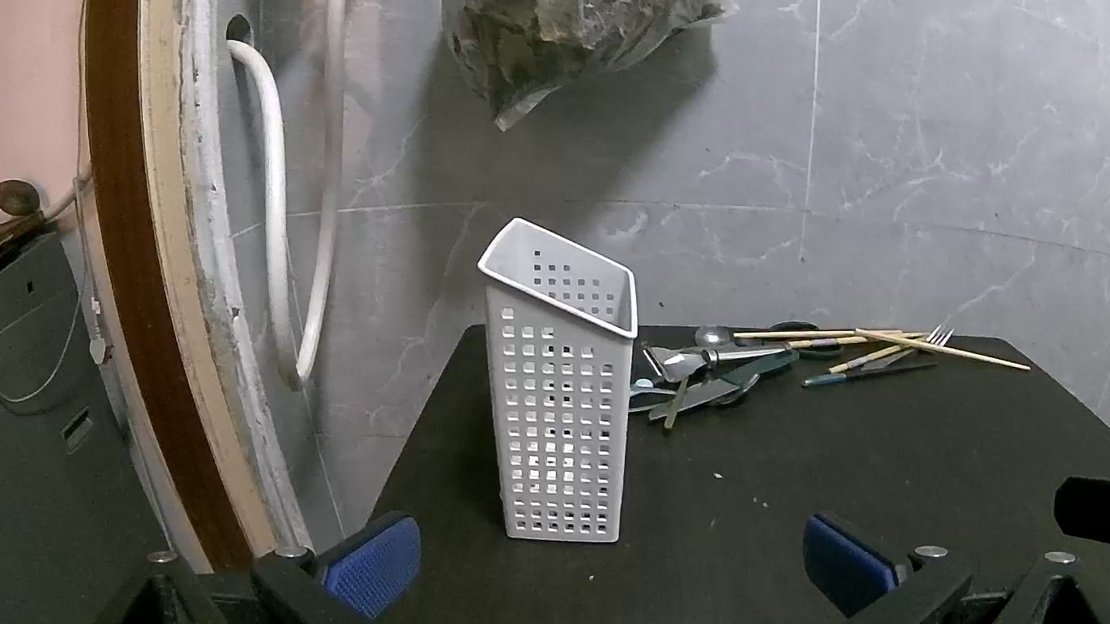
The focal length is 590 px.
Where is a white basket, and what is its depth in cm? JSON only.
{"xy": [553, 452], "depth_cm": 31.6}
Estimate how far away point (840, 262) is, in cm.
63.4
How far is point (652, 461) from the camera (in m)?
0.43
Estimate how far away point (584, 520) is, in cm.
33.8
